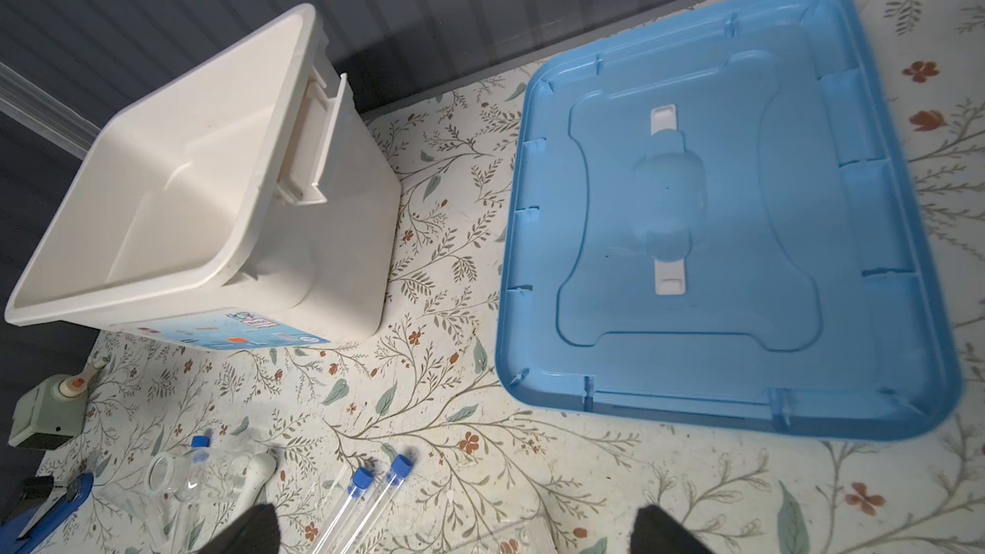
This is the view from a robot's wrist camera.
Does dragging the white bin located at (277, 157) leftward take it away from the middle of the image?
yes
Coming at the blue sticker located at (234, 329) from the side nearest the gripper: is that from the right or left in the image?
right
